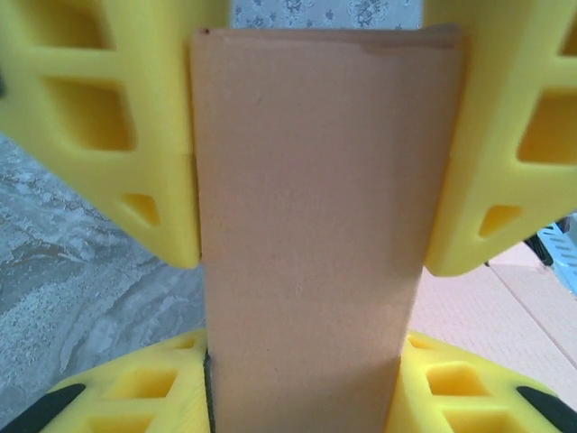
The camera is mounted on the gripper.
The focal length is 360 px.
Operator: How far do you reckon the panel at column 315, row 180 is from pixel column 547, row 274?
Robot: about 0.363 metres
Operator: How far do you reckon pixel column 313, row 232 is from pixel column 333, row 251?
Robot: about 0.005 metres
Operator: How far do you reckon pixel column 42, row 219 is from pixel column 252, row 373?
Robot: about 0.277 metres
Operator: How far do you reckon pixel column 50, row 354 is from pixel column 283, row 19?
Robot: about 0.536 metres
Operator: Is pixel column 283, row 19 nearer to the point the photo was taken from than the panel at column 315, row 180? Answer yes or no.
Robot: no
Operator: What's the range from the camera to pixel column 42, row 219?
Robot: about 0.273 metres
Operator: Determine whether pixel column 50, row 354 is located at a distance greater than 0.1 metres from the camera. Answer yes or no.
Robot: yes
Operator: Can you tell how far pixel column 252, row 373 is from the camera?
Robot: about 0.071 metres
